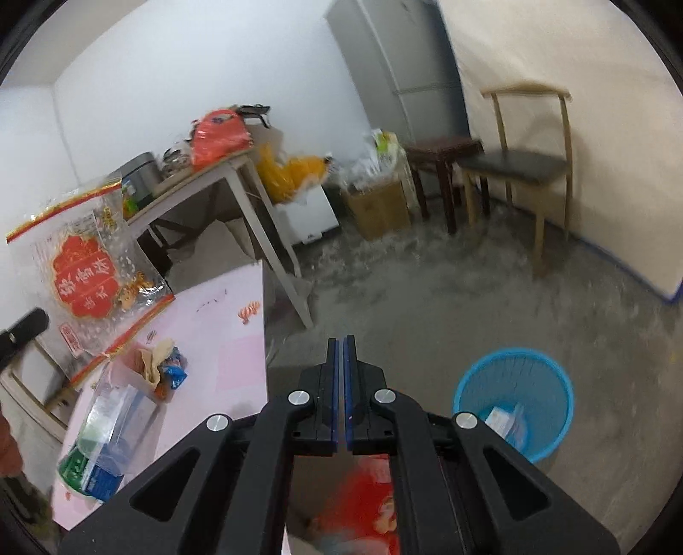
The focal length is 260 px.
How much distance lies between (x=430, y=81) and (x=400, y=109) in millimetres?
297

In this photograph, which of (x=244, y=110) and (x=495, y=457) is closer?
(x=495, y=457)

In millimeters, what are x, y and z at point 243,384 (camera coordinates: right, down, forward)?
(-117, 127, 293)

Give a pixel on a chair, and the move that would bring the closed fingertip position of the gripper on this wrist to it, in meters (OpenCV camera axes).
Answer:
[521, 171], offset (0.607, -0.403, 0.531)

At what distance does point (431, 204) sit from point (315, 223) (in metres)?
0.757

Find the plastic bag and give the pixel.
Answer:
(86, 273)

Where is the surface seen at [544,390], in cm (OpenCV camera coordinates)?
(44.1, 23.2, 39.7)

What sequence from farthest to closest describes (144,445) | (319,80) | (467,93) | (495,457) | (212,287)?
(319,80) > (467,93) > (212,287) > (144,445) > (495,457)

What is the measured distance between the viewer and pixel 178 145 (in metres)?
0.864

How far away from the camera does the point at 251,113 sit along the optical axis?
4.616 feet

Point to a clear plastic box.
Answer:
(115, 419)

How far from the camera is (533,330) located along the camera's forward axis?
66.1 centimetres

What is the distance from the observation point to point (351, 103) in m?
1.743

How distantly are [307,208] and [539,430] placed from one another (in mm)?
1572

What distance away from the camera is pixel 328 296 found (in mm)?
1196

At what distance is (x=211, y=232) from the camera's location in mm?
1289

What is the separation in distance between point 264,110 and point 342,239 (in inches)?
42.28

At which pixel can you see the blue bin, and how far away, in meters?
(512, 397), 0.489 meters

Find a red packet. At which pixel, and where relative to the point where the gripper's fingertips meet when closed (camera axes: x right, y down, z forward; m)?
(363, 504), offset (0.061, 0.513, 0.345)

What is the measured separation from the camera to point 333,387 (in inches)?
3.45

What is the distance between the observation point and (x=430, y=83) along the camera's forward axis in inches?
47.67

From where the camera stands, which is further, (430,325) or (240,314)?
(430,325)
